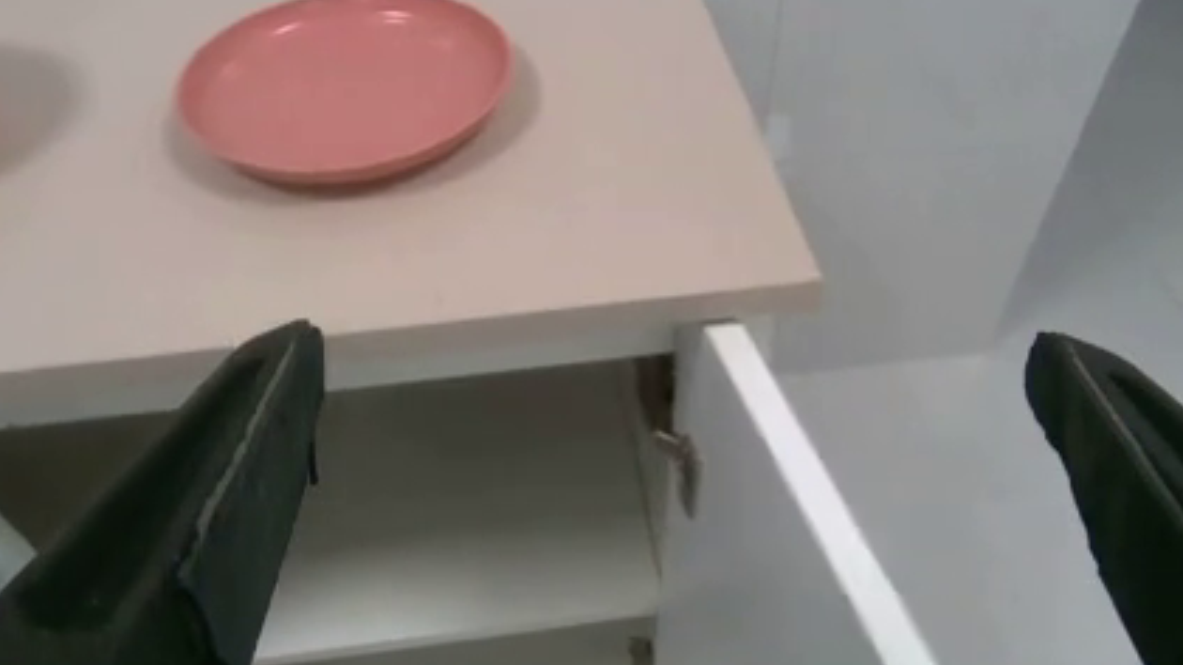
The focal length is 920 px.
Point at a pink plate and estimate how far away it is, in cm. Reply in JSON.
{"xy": [350, 83], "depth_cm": 46.6}
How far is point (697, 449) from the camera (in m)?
0.47
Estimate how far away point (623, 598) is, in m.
0.69
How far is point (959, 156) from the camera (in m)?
1.18
